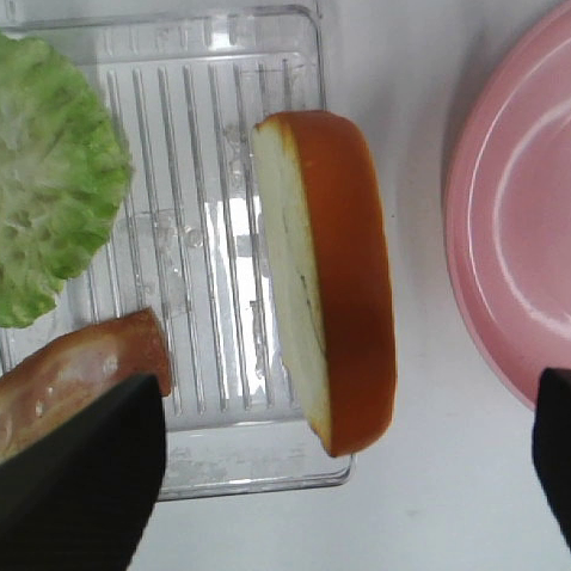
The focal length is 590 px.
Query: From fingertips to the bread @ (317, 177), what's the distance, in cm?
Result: Right now, the bread @ (317, 177) is 5.5 centimetres from the gripper tips.
